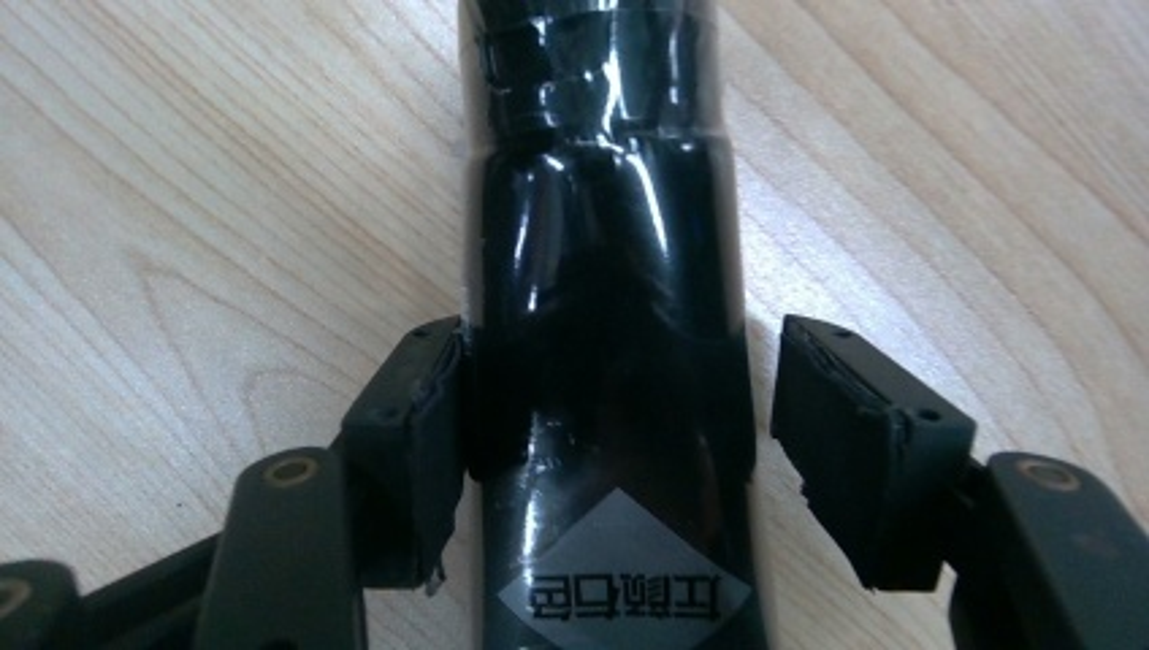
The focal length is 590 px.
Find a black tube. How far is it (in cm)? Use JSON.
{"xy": [611, 413], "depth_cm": 7.2}
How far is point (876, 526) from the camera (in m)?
0.07
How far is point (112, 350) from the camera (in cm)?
11.0
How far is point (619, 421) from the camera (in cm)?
7.2
